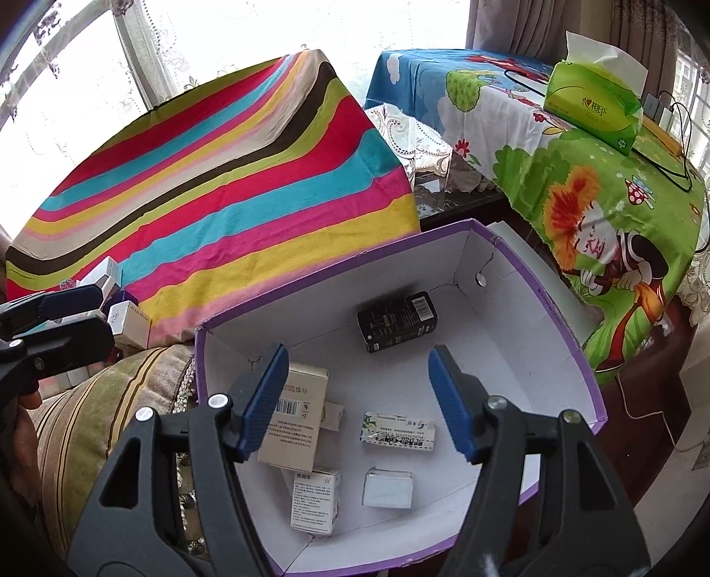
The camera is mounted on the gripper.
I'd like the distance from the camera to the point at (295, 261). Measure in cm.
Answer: Roughly 26.7 cm.
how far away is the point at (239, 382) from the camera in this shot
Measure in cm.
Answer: Roughly 8.6 cm.
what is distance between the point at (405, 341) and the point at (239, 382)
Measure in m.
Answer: Roughly 0.250 m.
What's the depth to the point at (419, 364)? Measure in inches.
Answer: Roughly 11.6 in.
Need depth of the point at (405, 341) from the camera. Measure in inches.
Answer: Roughly 12.3 in.
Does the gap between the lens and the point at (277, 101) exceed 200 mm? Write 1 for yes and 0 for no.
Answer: 1
